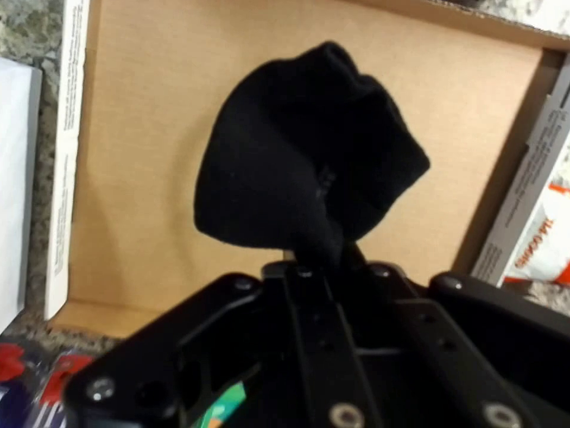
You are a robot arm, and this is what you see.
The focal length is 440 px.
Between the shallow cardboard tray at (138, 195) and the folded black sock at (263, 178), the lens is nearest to the folded black sock.
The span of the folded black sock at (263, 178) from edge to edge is 7.0cm.
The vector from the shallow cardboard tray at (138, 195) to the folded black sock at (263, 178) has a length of 26.6cm.
